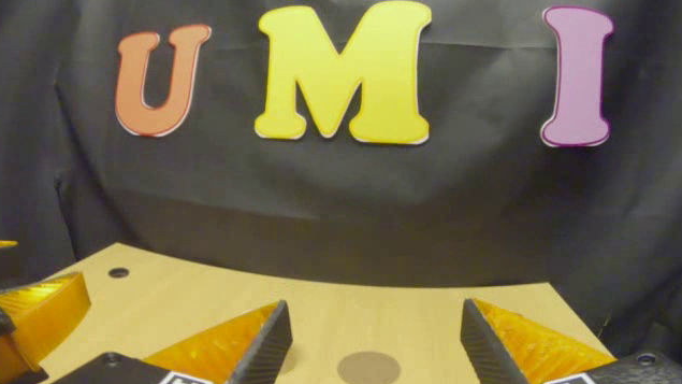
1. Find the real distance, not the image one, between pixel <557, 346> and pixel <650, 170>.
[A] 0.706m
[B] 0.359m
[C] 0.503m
[A] 0.706m
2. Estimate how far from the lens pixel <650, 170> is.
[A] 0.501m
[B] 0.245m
[A] 0.501m
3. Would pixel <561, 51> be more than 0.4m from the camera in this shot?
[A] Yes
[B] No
[A] Yes
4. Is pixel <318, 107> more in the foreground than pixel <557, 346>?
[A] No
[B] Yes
[A] No
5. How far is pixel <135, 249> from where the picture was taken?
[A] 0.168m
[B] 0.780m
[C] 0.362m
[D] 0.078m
[B] 0.780m
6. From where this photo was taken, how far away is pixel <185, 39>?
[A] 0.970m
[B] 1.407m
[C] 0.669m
[C] 0.669m
